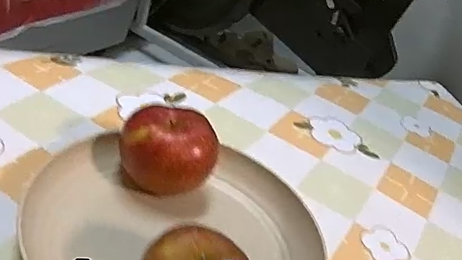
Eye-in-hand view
Question: In the image, going from the beige plate at (80, 209) to the red apple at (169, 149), is the direction up or down?
Answer: up

Question: Compared with the red apple, which side is the beige plate at (80, 209) on in the image, left or right?
Answer: left

Question: Is the red apple over 11 cm wide? Write 1 for yes and 0 for no.
Answer: 0

